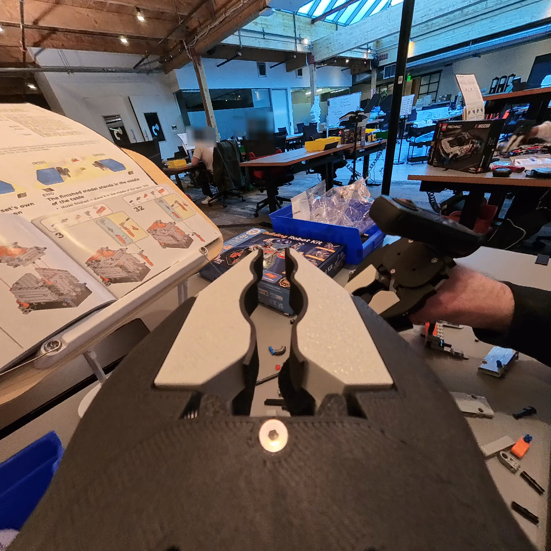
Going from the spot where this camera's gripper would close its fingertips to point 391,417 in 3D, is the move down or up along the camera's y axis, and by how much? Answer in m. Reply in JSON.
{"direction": "down", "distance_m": 0.050}

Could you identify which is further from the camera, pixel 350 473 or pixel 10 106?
pixel 10 106

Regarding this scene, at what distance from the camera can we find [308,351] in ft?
0.236

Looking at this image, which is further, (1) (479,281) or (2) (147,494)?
(1) (479,281)

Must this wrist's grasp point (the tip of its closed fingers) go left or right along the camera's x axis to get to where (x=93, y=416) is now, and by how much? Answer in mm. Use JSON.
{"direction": "left", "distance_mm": 44}

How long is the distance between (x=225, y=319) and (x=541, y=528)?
13.08 inches

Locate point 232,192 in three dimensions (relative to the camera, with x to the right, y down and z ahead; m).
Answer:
(-0.785, -1.500, 4.203)

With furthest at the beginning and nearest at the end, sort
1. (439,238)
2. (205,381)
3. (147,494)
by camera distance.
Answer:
(439,238)
(205,381)
(147,494)

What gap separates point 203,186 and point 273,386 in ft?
14.797

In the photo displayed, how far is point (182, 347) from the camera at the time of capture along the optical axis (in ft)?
0.241

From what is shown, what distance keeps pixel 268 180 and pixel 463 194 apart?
1830mm

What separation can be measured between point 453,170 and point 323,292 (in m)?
1.894

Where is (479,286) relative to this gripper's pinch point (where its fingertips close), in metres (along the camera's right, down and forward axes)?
(0.217, 0.027, 0.094)

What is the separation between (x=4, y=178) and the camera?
0.257 meters

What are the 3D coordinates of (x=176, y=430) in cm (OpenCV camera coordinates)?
(-2.1, 3.3, 5.0)

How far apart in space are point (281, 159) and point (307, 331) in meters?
2.607

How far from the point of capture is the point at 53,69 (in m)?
4.719

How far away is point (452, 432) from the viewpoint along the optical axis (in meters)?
0.053

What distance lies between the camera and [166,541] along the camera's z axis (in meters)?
0.037

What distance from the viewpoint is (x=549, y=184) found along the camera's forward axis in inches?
43.15

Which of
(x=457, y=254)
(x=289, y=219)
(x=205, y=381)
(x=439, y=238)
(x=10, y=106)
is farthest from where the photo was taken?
(x=289, y=219)

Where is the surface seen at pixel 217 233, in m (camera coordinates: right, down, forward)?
(-0.097, -0.071, 0.386)

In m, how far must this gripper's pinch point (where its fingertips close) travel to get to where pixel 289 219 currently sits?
0.511

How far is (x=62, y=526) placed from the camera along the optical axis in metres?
0.038

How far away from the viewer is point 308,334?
0.256 ft

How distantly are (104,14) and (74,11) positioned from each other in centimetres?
44.6
